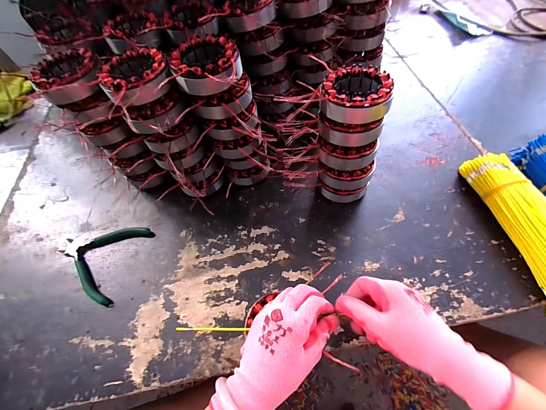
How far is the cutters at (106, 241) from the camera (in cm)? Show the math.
Endpoints: (147, 227), (99, 304)
Real span ≈ 15.1 cm
Span in the image = √((147 − 99)² + (304 − 227)²) = 91 px
Focal length ≈ 250 px
Depth = focal length × real span / span in the image = 250 × 15.1 / 91 = 41.5 cm
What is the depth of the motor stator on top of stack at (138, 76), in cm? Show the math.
Endpoints: (98, 76), (169, 76)
Real span ≈ 9.0 cm
Span in the image = 169 − 98 = 71 px
Depth = focal length × real span / span in the image = 250 × 9.0 / 71 = 31.7 cm
